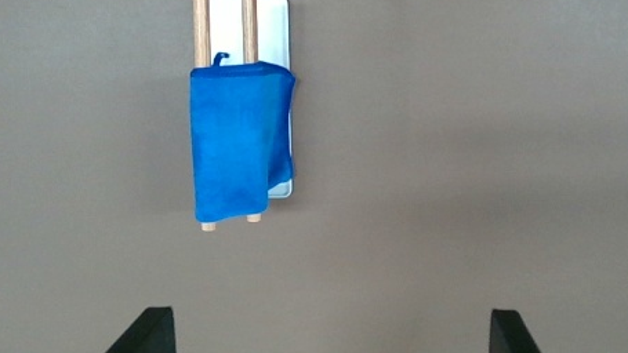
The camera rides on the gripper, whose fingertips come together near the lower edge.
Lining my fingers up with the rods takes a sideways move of 14.4 cm to the left.
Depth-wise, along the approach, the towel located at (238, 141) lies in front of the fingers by 36.7 cm.
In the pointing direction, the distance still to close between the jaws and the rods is 34.6 cm.
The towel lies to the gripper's left.
